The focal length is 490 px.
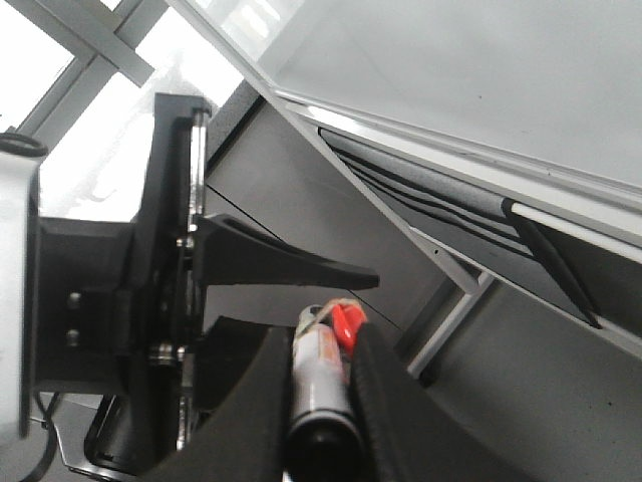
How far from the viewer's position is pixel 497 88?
29.5cm

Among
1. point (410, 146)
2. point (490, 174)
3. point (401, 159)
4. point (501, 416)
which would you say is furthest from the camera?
point (501, 416)

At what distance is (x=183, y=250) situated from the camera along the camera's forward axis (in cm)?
18.4

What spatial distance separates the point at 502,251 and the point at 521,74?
1.252ft

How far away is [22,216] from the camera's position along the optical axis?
0.114 metres

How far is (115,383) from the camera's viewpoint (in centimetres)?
17.2

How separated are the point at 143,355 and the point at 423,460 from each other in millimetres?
131

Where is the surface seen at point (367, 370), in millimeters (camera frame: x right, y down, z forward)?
(8, 26, 91)

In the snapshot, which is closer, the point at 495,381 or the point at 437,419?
the point at 437,419

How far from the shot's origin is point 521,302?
118.4 centimetres

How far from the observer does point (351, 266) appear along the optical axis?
196mm

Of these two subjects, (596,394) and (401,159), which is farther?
(596,394)

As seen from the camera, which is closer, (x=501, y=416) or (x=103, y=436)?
(x=103, y=436)

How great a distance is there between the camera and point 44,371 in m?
0.172

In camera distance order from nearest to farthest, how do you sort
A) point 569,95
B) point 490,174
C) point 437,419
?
point 437,419
point 569,95
point 490,174

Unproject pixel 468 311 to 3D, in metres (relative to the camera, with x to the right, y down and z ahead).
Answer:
(0.365, 0.206, 1.249)

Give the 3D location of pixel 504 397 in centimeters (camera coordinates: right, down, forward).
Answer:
(39.9, 37.1, 110.4)

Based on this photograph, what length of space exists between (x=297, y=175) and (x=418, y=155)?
1.415ft

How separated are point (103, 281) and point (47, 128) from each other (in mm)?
1489

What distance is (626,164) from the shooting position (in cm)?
27.1

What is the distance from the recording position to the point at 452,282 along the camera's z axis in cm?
123.9

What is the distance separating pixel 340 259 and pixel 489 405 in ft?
1.567

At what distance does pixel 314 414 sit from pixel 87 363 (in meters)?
0.121
